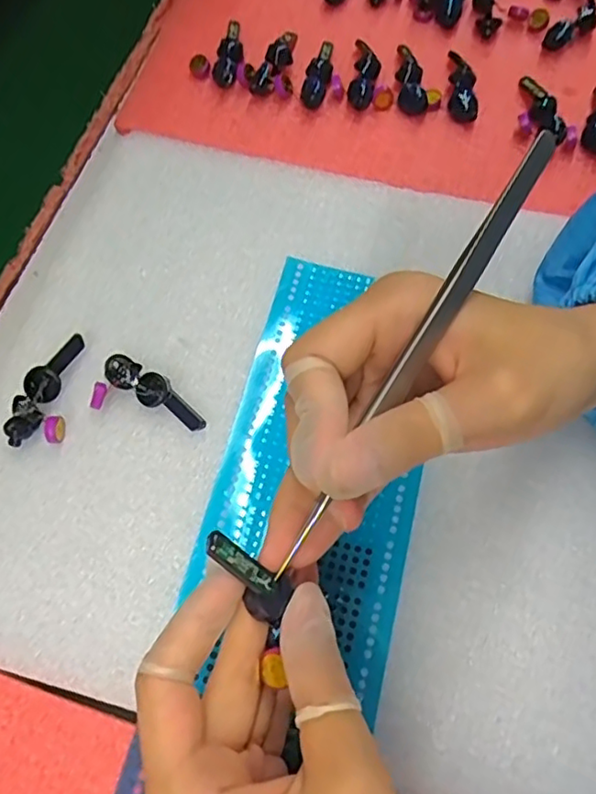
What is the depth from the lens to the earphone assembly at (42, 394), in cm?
27.6
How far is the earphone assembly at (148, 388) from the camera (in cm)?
27.5
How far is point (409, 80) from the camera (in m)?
0.346
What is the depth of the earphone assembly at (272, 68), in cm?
35.5
